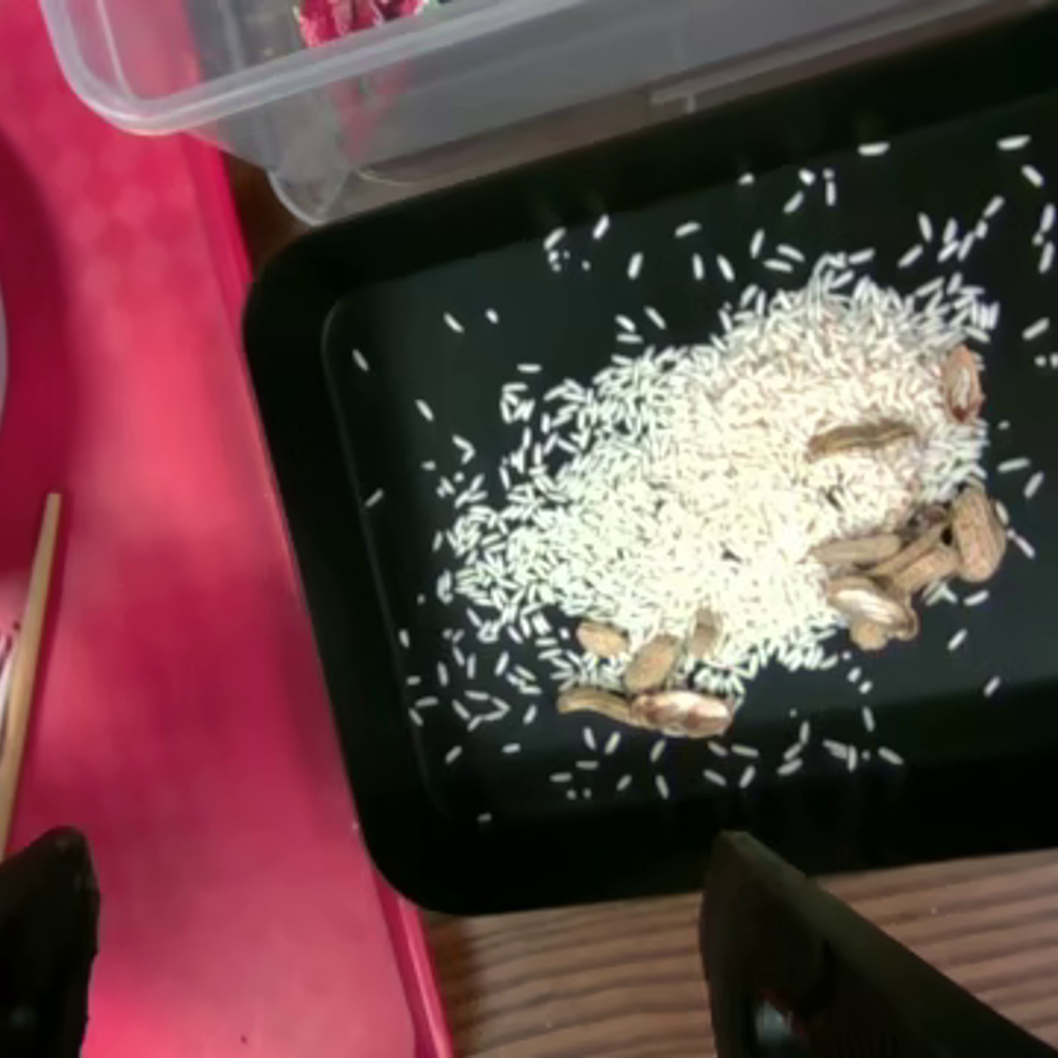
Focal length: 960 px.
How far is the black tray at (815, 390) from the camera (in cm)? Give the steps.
True size ≈ 19.1 cm
Edges: (781, 91), (871, 864)
Size in pixels = √((871 − 781)² + (864 − 91)²) = 778 px
Depth = focal length × true size ÷ size in pixels = 960 × 19.1 ÷ 778 = 23.6 cm
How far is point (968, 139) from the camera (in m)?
0.239
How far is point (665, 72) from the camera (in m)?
0.245
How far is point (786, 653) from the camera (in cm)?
26.4
